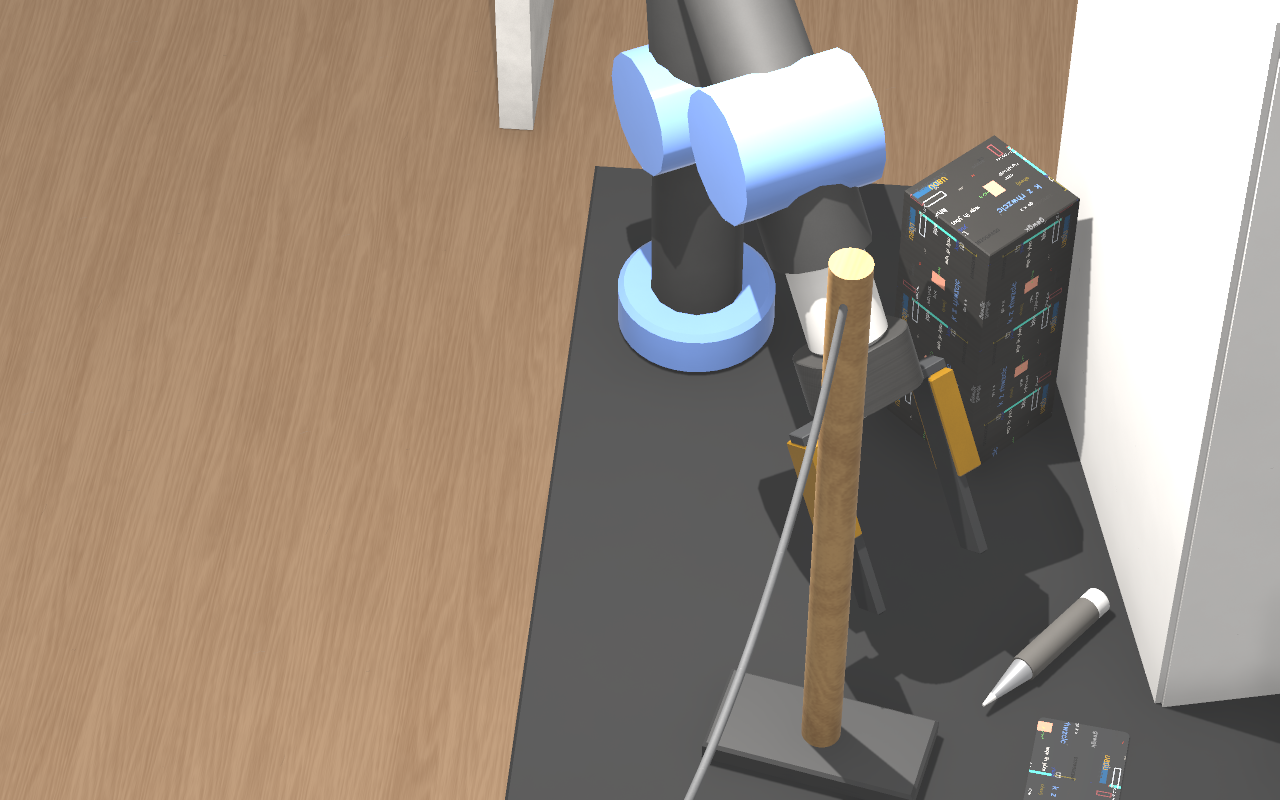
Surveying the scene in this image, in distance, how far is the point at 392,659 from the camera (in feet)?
9.526

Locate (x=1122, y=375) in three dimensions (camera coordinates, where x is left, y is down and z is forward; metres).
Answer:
(-0.286, -0.015, 2.072)

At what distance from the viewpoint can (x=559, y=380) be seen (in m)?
3.118

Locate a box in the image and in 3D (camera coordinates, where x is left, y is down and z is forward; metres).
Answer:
(988,287), at (-0.207, -0.067, 2.077)

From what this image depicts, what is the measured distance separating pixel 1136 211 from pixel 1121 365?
115 millimetres

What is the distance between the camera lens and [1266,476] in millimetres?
1931

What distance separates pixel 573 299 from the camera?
3.186 meters

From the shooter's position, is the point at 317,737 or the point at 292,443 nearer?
the point at 317,737

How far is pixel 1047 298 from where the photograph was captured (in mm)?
2136

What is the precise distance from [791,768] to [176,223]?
1.382 meters

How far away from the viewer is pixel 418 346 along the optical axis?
3146 mm

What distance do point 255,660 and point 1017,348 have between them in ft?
3.173

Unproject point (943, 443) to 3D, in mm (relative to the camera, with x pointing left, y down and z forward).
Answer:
(-175, 25, 2018)

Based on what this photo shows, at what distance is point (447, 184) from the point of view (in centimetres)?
328.8

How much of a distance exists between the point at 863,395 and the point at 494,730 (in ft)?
3.580

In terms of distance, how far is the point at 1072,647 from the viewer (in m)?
2.106

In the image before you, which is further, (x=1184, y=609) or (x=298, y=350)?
(x=298, y=350)
